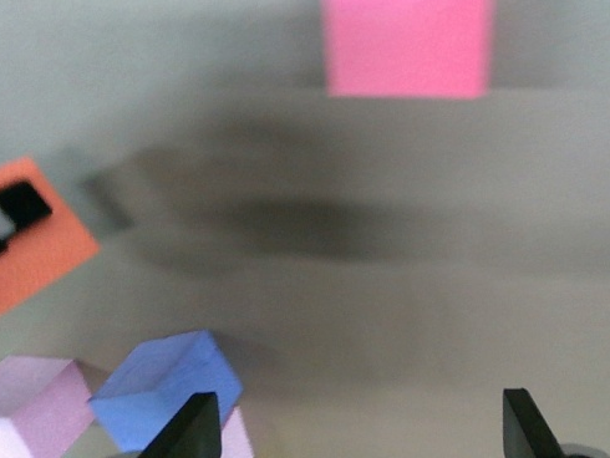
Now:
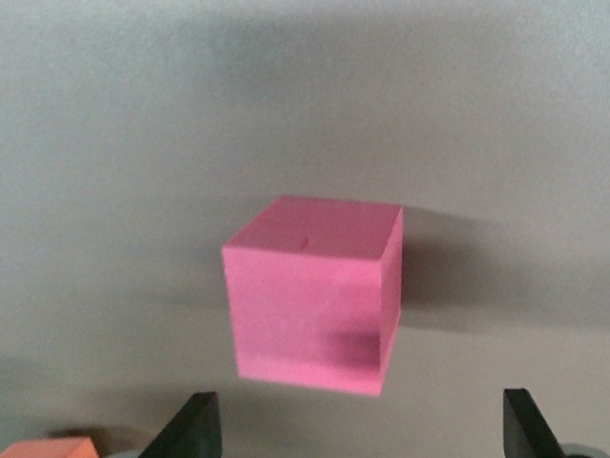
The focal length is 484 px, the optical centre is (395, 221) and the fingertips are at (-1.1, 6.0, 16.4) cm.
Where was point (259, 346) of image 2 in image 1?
[360, 49]
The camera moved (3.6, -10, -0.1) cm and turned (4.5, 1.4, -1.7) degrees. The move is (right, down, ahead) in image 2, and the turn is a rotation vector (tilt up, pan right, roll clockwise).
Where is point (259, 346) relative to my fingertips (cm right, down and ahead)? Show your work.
Match in image 1: (360, 49)
Lens distortion: small
Corrected for the turn = (360, 49) rotated by (-4.5, -1.4, 1.7) degrees = (354, 89)
Disparity in y = 89 - 346 = -257 px
Pixels from centre = 89 - 221 = -132 px
Depth = (focal length * move down - pixels from centre * move ahead) / disparity = (484 * (-10) - (-132) * (-0.1)) / (-257) = (-4840 - 13.2) / (-257) = -4853.2 / (-257) = 18.9 cm
Right of the camera = (x - centre x) * depth / focal length = (259 - 395) * 18.9 / 484 = -5.3 cm
Down from the camera = (y - centre y) * depth / focal length = (346 - 221) * 18.9 / 484 = 4.9 cm
Offset = (right, down, depth) - fingertips = (-5.3, 4.9, 18.9) - (-1.1, 6.0, 16.4) = (-4.2, -1.1, 2.5) cm
If I closed now, would that point be between the fingertips? no
